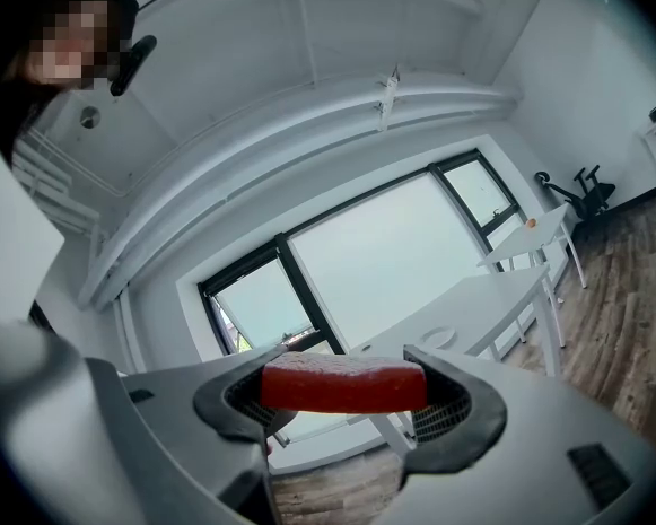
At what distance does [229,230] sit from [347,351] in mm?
1286

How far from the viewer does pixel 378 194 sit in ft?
4.858

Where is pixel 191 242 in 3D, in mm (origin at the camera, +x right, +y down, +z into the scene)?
(-1131, -166, 1220)

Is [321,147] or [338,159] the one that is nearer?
[321,147]

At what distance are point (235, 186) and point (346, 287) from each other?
1.085m

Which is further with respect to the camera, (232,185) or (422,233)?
(422,233)

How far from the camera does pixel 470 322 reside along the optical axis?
462 mm

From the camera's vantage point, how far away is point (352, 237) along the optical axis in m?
1.454

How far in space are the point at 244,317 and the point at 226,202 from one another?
106.7cm

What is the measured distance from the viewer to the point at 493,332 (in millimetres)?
350

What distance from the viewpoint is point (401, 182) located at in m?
1.454

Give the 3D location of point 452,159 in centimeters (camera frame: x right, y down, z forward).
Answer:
(134.4, -114.3, 142.8)

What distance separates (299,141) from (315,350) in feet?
4.841

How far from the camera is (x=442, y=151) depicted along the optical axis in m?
1.268

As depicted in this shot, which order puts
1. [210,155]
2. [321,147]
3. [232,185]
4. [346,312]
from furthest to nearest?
[346,312]
[321,147]
[232,185]
[210,155]

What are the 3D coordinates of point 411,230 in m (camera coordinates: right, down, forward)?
(0.747, -0.287, 1.411)

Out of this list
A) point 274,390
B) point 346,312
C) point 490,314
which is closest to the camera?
point 274,390

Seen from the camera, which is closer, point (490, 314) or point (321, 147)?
point (490, 314)

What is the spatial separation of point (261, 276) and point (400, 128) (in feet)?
5.832

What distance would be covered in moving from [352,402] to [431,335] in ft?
2.195

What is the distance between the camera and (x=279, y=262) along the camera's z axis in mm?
1464

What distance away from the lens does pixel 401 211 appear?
1.455 metres

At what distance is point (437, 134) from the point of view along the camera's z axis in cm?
120.8
